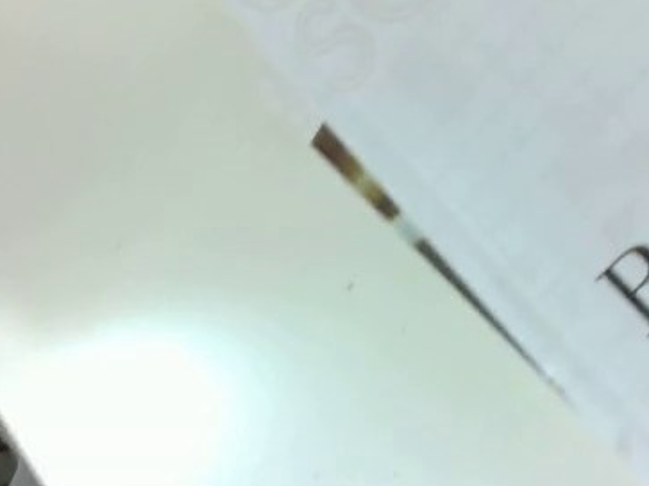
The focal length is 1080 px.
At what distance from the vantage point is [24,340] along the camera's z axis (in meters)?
0.339

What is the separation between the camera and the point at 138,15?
32.2 cm

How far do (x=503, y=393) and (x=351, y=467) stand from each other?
46 millimetres

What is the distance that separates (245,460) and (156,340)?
45 mm

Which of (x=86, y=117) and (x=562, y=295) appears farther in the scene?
(x=86, y=117)

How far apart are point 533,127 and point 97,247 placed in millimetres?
142

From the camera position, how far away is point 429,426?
26.5 centimetres

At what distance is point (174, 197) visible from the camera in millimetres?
311

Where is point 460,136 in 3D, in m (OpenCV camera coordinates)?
(0.032, -0.025, 0.256)

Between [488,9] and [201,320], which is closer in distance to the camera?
[488,9]

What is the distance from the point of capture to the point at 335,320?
28.1 centimetres

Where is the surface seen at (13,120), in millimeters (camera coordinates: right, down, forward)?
(-97, -38, 346)

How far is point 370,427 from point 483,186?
69 mm

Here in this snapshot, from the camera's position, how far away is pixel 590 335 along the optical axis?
23.3 cm

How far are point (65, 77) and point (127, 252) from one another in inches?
2.32

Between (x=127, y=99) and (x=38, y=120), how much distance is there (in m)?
0.036

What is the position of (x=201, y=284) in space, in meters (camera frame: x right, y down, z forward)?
(-0.035, 0.012, 0.304)

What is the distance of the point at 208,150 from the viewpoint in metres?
0.305

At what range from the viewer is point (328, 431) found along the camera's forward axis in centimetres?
28.0

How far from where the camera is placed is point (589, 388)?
234 millimetres

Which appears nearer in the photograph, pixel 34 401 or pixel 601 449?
pixel 601 449
